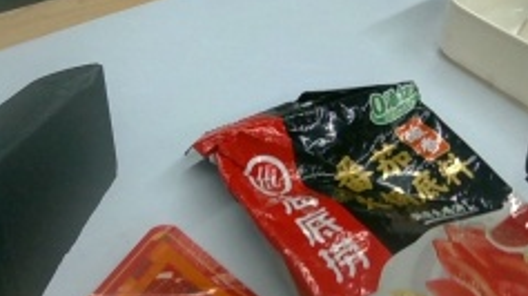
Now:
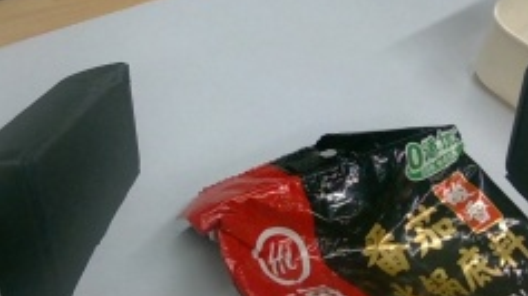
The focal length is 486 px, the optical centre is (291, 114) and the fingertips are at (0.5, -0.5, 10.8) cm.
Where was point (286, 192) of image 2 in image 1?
[270, 129]
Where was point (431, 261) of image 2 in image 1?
[390, 182]
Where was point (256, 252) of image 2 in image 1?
[247, 171]
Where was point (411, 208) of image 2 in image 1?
[375, 144]
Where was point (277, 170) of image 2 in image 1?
[263, 115]
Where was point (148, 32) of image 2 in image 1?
[151, 24]
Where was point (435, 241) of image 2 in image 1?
[394, 168]
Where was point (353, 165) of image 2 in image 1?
[325, 111]
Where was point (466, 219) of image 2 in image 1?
[421, 151]
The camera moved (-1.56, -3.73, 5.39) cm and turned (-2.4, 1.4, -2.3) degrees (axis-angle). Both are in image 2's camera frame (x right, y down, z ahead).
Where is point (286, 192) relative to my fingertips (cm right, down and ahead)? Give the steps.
In image 1: (270, 129)
Lens distortion: small
With the camera's turn undone = (270, 129) rotated by (2.4, -1.4, 2.3) degrees = (258, 108)
Shift in y = 108 - 192 = -84 px
Pixels from centre = 108 - 114 = -6 px
Depth = (focal length * move down - pixels from centre * move ahead) / shift = (486 * (-3.73) - (-6) * 5.39) / (-84) = (-1812.78 - (-32.34)) / (-84) = -1780.44 / (-84) = 21.2 cm
Right of the camera = (x - centre x) * depth / focal length = (286 - 291) * 21.2 / 486 = -0.2 cm
Down from the camera = (y - centre y) * depth / focal length = (192 - 114) * 21.2 / 486 = 3.4 cm
From the fingertips = (right, down, depth) - fingertips = (-0.2, 3.4, 21.2) - (0.5, -0.5, 10.8) = (-0.7, 3.9, 10.4) cm
Between the fingers? no
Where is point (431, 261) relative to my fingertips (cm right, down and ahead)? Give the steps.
In image 1: (390, 182)
Lens distortion: small
With the camera's turn undone = (390, 182) rotated by (2.4, -1.4, 2.3) degrees = (375, 165)
Shift in y = 165 - 261 = -96 px
Pixels from centre = 165 - 114 = 51 px
Depth = (focal length * move down - pixels from centre * move ahead) / shift = (486 * (-3.73) - 51 * 5.39) / (-96) = (-1812.78 - 274.89) / (-96) = -2087.67 / (-96) = 21.7 cm
Right of the camera = (x - centre x) * depth / focal length = (431 - 291) * 21.7 / 486 = 6.3 cm
Down from the camera = (y - centre y) * depth / focal length = (261 - 114) * 21.7 / 486 = 6.6 cm
From the fingertips = (right, down, depth) - fingertips = (6.3, 6.6, 21.7) - (0.5, -0.5, 10.8) = (5.8, 7.1, 10.9) cm
Between the fingers? no
